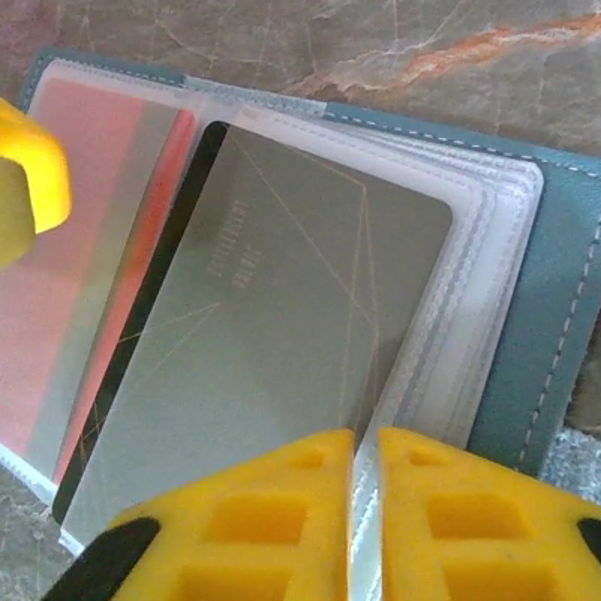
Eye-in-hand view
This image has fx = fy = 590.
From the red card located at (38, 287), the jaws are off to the right as seen in the photo.
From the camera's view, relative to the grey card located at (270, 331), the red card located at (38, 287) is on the left.
